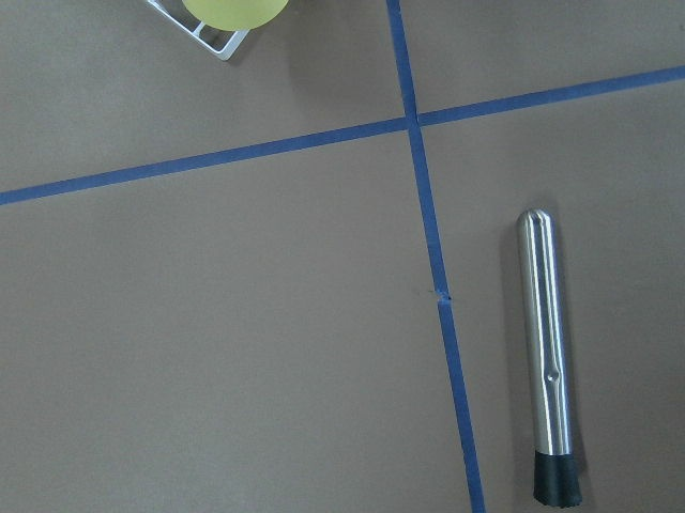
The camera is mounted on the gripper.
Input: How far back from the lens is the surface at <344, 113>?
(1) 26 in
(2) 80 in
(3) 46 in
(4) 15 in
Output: 4
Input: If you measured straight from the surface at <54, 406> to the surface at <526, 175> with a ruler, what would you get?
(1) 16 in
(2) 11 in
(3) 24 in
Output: 1
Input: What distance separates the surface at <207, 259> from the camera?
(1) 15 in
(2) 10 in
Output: 1
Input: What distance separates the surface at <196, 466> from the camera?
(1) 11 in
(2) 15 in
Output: 2
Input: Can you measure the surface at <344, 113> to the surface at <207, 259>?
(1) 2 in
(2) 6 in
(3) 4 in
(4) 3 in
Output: 2
